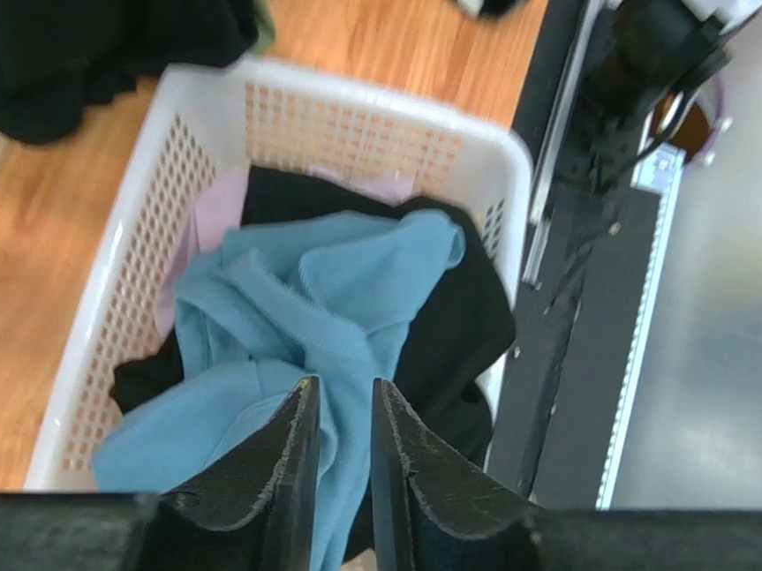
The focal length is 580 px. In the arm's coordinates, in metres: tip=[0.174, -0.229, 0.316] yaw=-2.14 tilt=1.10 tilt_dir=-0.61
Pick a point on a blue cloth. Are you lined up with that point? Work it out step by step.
Blue cloth: at (299, 301)
Spot straight below the gripper: (315, 432)
Offset right in the picture ≈ -0.014 m
Offset up in the picture ≈ 0.060 m
Picture right, in the arm's axes = (cos(yaw), sin(yaw)) = (cos(-2.14), sin(-2.14)) = (-0.539, -0.842)
Picture up, in the arm's axes = (-sin(yaw), cos(yaw)) = (0.842, -0.539)
Move = offset right × picture right + offset up × picture up = -0.014 × (-0.539, -0.842) + 0.060 × (0.842, -0.539) = (0.058, -0.021) m
Target = tip + move = (0.174, -0.229) + (0.058, -0.021) = (0.232, -0.250) m
Distance to move = √(0.058² + (-0.021)²) = 0.062 m
Lined up (within 0.02 m)? 0.062 ≥ 0.02, so no
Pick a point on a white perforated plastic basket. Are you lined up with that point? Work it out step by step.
White perforated plastic basket: at (267, 113)
Spot straight below the gripper: (315, 432)
Offset right in the picture ≈ -0.043 m
Offset up in the picture ≈ 0.234 m
Picture right, in the arm's axes = (cos(yaw), sin(yaw)) = (cos(-2.14), sin(-2.14)) = (-0.539, -0.842)
Picture up, in the arm's axes = (-sin(yaw), cos(yaw)) = (0.842, -0.539)
Move = offset right × picture right + offset up × picture up = -0.043 × (-0.539, -0.842) + 0.234 × (0.842, -0.539) = (0.220, -0.090) m
Target = tip + move = (0.174, -0.229) + (0.220, -0.090) = (0.394, -0.319) m
Distance to move = √(0.220² + (-0.090)²) = 0.238 m
Lined up (within 0.02 m)? 0.238 ≥ 0.02, so no
